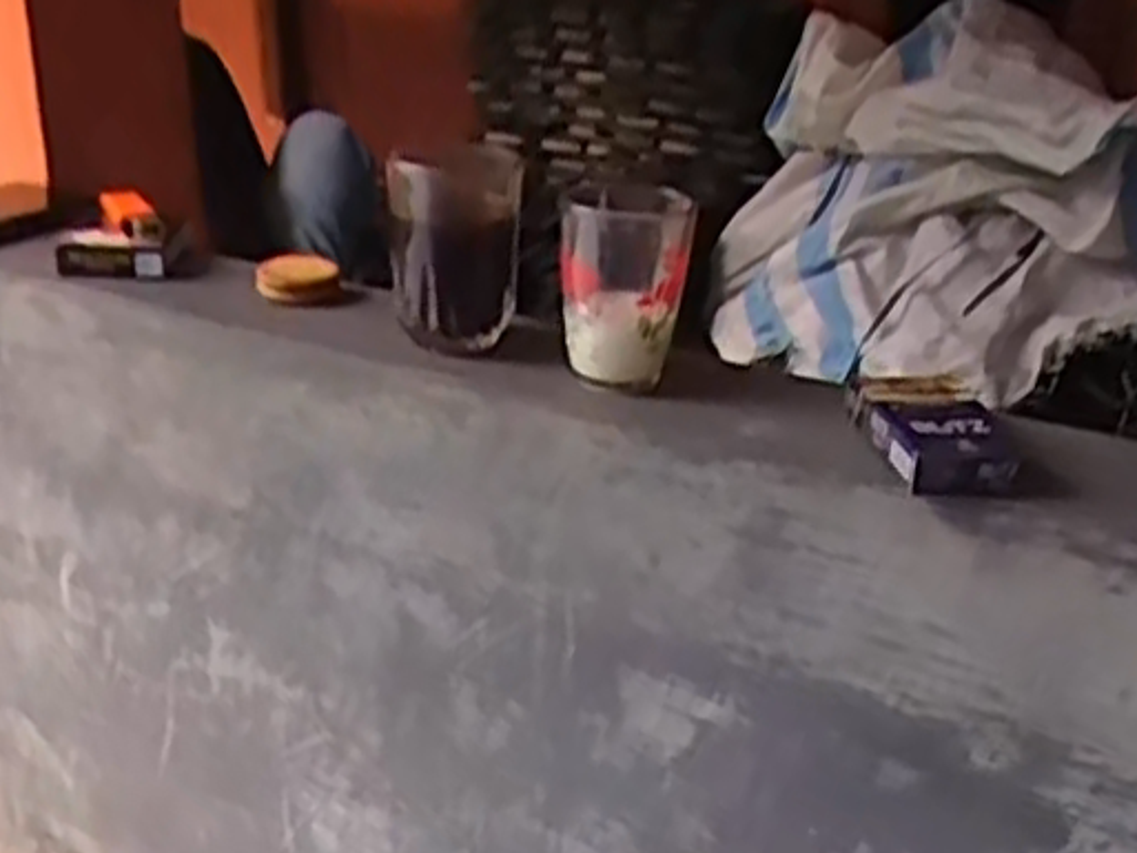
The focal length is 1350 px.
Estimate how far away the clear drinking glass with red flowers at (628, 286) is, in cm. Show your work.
Edges: (633, 183), (609, 385)
Physical size ≈ 10.2 cm
Apparent size = sqrt((633 - 609)^2 + (385 - 183)^2) = 203 px
Distance from the camera = focal length * physical size / apparent size = 1350 * 10.2 / 203 = 67.8 cm
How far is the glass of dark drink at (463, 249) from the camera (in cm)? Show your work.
Edges: (466, 144), (464, 355)
Physical size ≈ 11.2 cm
Apparent size = sqrt((466 - 464)^2 + (355 - 144)^2) = 211 px
Distance from the camera = focal length * physical size / apparent size = 1350 * 11.2 / 211 = 71.7 cm
